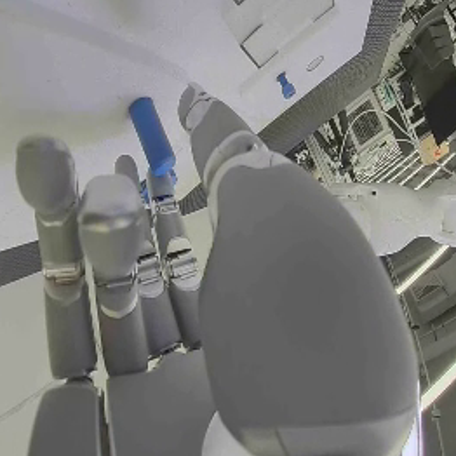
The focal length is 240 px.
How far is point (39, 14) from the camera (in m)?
0.059
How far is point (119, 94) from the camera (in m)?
0.120
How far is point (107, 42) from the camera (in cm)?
9.0
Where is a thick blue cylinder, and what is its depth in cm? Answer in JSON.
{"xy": [160, 157], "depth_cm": 13.0}
